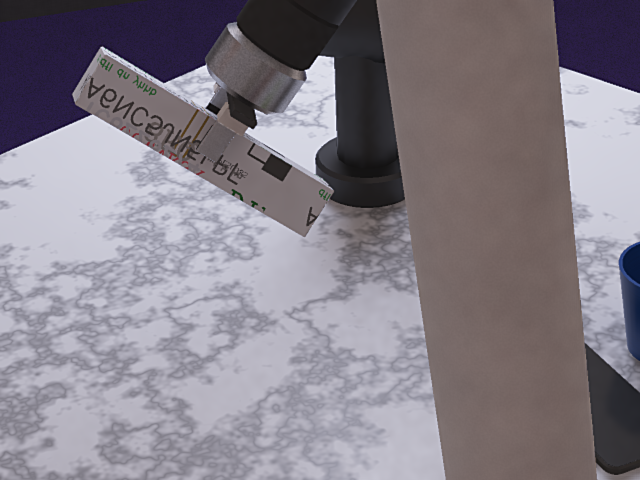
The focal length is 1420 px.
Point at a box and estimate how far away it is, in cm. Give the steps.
Pixel: (185, 131)
Endpoints: (85, 73), (319, 214)
Size in pixels = sqrt((319 - 85)^2 + (214 - 73)^2) = 273 px
True size: about 20.1 cm
Distance = focal length * true size / size in pixels = 1420 * 20.1 / 273 = 104.5 cm
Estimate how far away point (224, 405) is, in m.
1.182
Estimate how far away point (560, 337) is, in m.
0.594
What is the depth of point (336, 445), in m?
1.134
